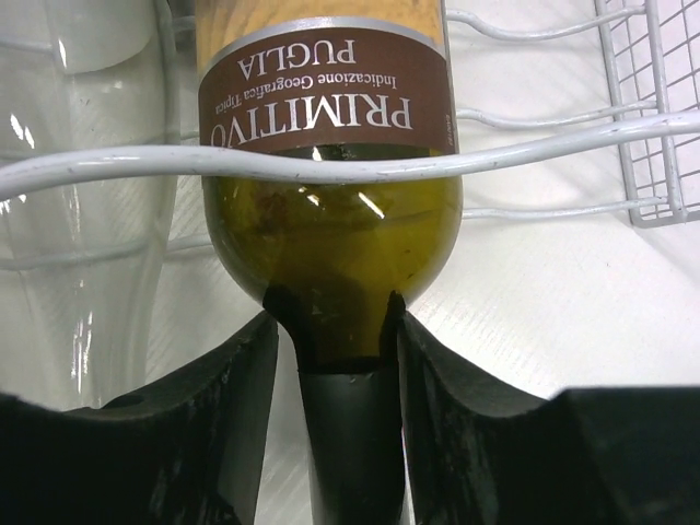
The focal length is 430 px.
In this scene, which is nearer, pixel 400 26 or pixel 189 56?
pixel 400 26

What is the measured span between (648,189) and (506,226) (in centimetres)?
7.4

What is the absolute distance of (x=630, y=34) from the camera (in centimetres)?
20.4

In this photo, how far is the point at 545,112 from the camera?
0.648ft

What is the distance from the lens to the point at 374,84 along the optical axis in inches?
3.72

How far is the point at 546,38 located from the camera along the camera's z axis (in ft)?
0.655

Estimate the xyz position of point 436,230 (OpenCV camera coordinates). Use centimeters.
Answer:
(2.1, -0.9, 10.7)

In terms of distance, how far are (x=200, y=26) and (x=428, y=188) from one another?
72mm

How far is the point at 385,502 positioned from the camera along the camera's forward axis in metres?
0.114

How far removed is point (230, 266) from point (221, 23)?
59 mm

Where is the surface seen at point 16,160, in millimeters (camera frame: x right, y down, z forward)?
(-126, -39, 160)

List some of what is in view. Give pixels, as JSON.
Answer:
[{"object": "rack wire", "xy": [547, 147]}]

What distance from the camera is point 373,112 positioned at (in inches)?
3.69

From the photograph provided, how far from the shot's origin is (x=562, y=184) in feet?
0.643

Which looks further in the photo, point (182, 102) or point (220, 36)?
point (182, 102)

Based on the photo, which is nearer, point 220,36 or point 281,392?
point 220,36

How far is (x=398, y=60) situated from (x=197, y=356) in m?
0.128

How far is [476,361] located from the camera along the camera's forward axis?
18.4 centimetres
